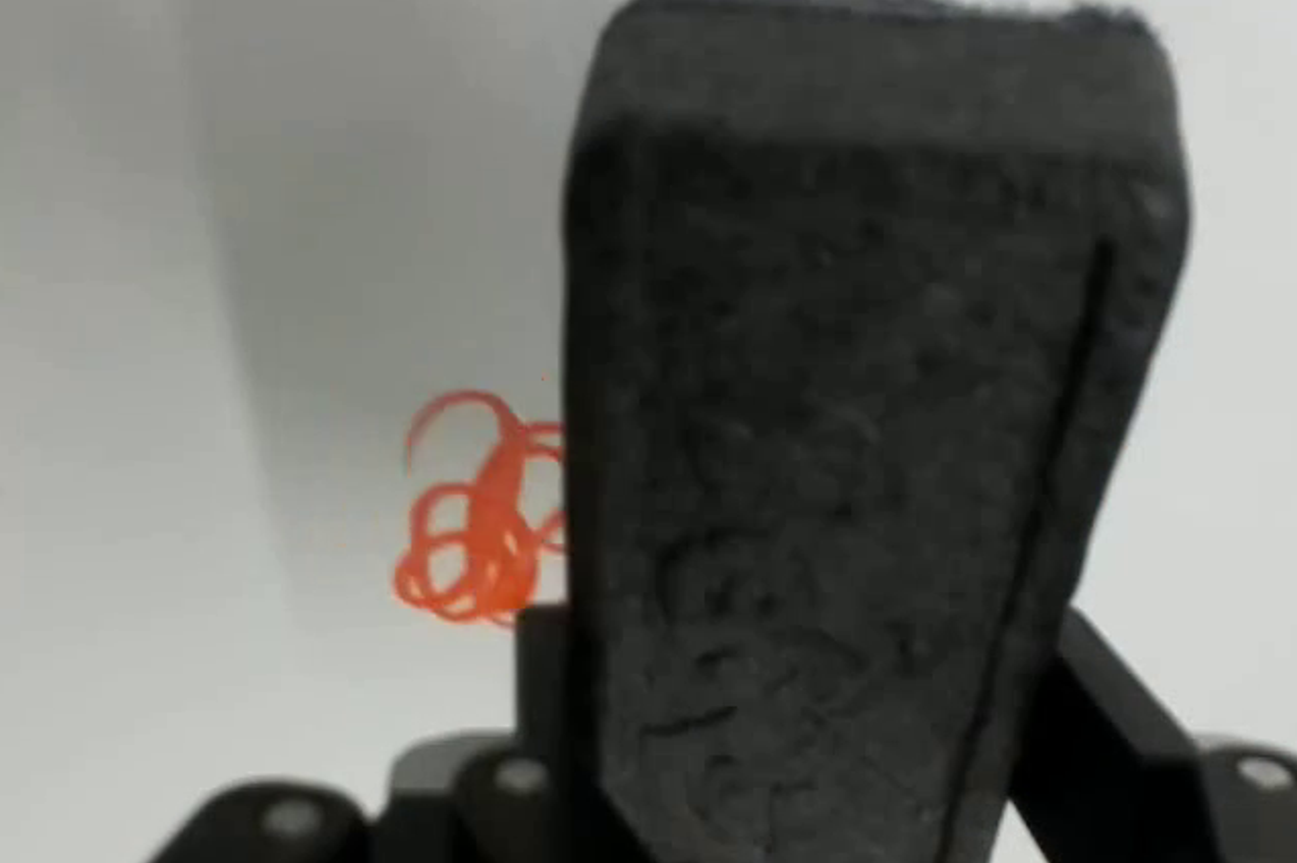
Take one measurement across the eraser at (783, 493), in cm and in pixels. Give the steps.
Real size ≈ 4.8 cm
Edges: (566, 468), (1092, 529)
Apparent size = √((1092 - 566)² + (529 - 468)²) = 530 px
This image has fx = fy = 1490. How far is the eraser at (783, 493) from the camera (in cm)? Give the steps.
Depth = focal length · real size / apparent size = 1490 · 4.8 / 530 = 13.5 cm
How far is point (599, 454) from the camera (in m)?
0.14
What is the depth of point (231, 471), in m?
0.29
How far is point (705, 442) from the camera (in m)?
0.14
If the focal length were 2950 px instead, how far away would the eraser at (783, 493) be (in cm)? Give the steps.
Depth = focal length · real size / apparent size = 2950 · 4.8 / 530 = 26.7 cm
